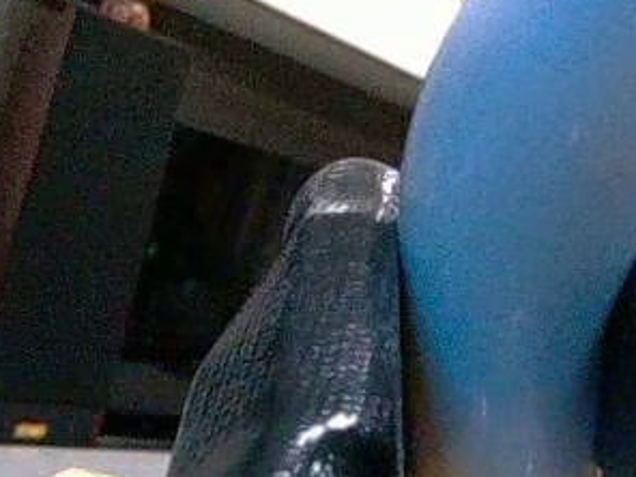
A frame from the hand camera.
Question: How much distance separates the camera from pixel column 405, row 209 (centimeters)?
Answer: Somewhere near 7.4cm.

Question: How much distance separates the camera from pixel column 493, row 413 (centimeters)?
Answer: Somewhere near 7.7cm.

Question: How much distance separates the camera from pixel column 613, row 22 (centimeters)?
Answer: Somewhere near 6.0cm.

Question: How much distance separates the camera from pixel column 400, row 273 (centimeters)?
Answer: Somewhere near 7.5cm.

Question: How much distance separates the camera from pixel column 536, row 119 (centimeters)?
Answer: Somewhere near 6.4cm.

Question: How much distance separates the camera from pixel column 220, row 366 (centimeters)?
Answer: Somewhere near 6.5cm.

